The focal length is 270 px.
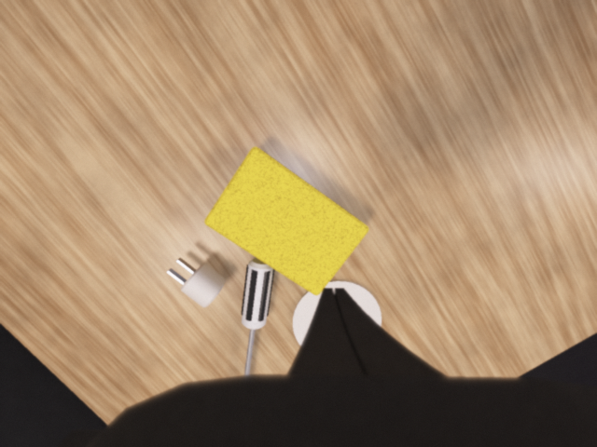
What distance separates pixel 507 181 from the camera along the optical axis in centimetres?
24.2

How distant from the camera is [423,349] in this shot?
0.275m

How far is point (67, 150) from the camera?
0.226m

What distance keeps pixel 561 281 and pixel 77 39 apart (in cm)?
47.1

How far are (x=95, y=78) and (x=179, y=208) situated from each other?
0.118 m

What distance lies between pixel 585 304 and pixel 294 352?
29.2 centimetres

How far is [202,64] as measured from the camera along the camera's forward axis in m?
0.216

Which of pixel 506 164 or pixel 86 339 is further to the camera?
pixel 86 339

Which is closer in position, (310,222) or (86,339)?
(310,222)

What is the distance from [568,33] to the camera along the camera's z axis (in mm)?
219

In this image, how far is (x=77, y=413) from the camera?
0.467m

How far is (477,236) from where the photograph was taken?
25.2 cm

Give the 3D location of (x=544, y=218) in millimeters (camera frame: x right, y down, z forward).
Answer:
(226, -5, 250)

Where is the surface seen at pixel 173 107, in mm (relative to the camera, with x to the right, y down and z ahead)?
(-102, -95, 222)

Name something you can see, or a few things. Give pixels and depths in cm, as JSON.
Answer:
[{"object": "screwdriver", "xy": [256, 301], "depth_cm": 23.4}, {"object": "sponge", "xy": [285, 222], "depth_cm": 21.5}, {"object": "plug", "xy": [200, 282], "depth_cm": 21.9}]

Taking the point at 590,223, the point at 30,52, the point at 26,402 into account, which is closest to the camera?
the point at 30,52

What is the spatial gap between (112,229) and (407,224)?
0.865 feet

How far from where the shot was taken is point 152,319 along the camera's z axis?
0.260 meters
